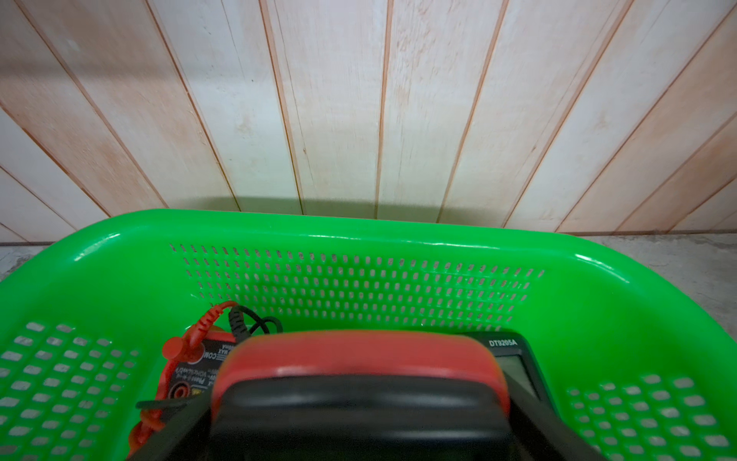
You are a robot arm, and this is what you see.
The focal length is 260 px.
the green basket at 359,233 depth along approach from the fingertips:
0.078 m
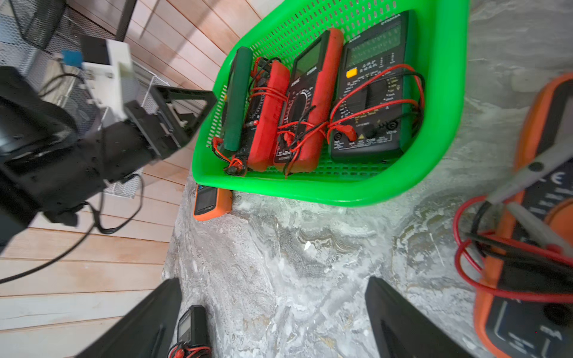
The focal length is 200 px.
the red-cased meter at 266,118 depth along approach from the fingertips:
0.258 m
